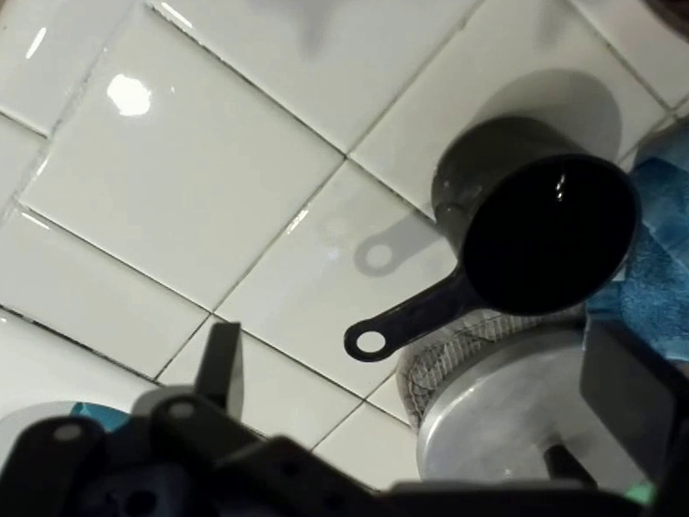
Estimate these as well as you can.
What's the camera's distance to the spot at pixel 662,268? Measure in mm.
337 millimeters
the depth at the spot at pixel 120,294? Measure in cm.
31.9 centimeters
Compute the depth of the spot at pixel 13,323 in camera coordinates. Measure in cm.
31.6 centimeters
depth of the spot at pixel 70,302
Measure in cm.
31.7 centimeters
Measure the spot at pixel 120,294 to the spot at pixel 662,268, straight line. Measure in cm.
27.6 centimeters
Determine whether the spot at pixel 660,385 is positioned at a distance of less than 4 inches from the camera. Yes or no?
no
